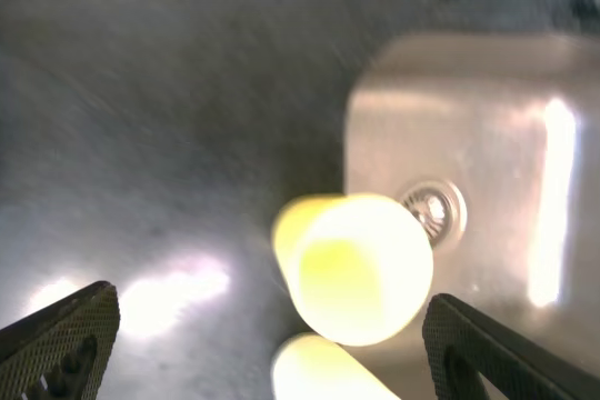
How far left/right must the TCP travel to sit in line with the yellow cup? Give it in centimeters.
Answer: right 5.7 centimeters
Along the direction of approach, how far does the yellow cup lie ahead of the tips? Give it in centimeters.
Answer: 11.6 centimeters
